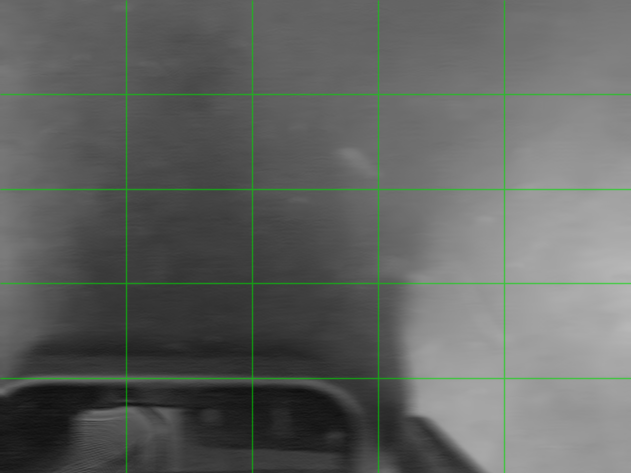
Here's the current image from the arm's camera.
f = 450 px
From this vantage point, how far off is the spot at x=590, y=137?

97 mm.

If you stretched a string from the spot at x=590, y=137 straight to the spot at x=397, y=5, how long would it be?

43 mm.

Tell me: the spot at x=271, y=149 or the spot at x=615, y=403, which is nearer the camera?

The spot at x=271, y=149.

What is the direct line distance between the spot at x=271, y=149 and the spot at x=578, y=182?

57 mm.

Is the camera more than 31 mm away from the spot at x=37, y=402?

Yes.

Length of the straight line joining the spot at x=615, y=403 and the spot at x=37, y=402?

117 mm.

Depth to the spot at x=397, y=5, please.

80 mm.

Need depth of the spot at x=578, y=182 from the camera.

99 mm.

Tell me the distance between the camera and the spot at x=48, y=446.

79 mm.

